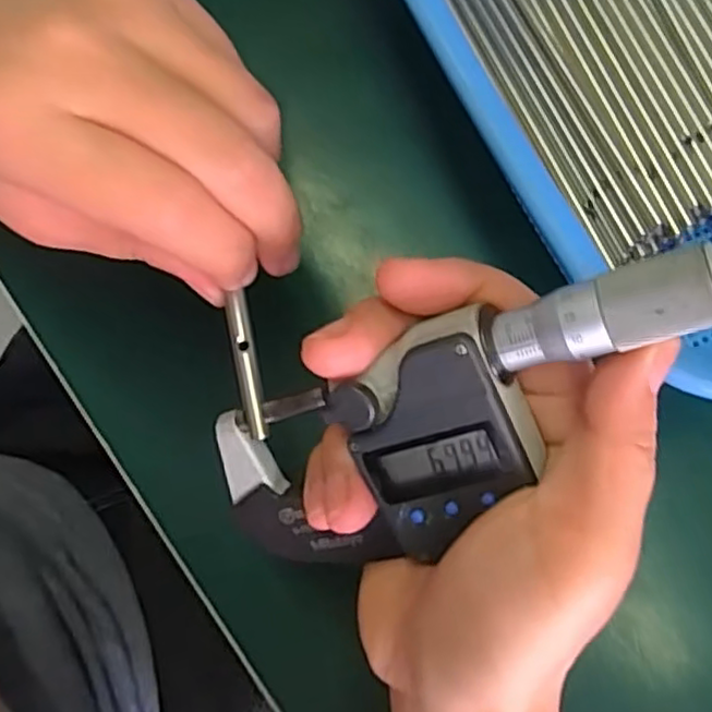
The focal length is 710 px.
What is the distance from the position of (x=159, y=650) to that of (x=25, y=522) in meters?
0.083

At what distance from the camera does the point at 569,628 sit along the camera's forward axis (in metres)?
0.150

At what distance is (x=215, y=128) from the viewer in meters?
0.171

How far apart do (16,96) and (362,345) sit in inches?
3.53

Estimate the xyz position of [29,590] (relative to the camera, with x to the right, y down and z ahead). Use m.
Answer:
(-0.130, 0.095, 0.334)

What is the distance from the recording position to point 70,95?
0.530 feet

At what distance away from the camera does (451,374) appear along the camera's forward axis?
158 mm

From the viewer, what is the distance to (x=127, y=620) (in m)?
0.350

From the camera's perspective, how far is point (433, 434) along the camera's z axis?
0.166 m

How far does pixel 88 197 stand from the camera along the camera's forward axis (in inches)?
6.44

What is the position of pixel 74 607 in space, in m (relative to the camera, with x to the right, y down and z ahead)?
(-0.115, 0.105, 0.341)

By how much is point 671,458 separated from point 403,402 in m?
0.159

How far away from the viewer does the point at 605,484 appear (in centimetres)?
14.8

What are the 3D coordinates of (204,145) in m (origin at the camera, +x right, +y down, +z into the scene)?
(-0.033, -0.050, 0.169)

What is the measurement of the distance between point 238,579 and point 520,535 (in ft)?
0.470

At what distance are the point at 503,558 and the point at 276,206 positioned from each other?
0.333ft

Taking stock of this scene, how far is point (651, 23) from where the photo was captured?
260mm

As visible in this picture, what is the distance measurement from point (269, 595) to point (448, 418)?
5.21 inches
